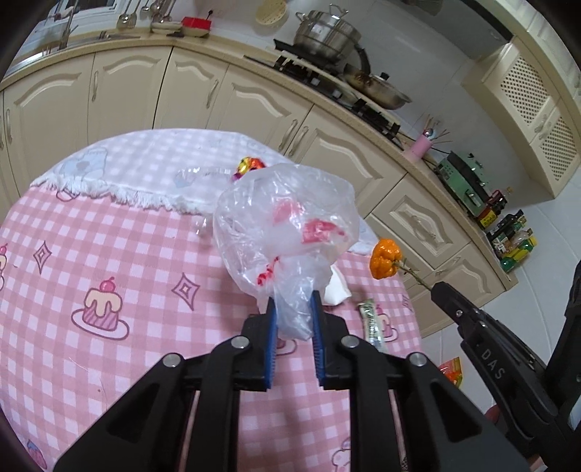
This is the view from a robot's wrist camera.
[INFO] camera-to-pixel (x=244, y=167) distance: 26.9 centimetres
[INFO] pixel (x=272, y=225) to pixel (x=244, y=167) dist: 17.9 centimetres
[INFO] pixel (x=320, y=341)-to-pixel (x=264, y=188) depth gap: 4.3 centimetres
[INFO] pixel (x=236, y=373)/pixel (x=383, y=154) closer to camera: pixel (x=236, y=373)
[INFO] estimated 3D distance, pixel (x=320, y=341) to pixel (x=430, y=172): 101.3 centimetres
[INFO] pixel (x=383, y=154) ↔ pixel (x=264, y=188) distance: 71.2 centimetres
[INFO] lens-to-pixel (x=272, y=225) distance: 12.0 centimetres
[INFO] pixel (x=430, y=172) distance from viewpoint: 81.8 centimetres
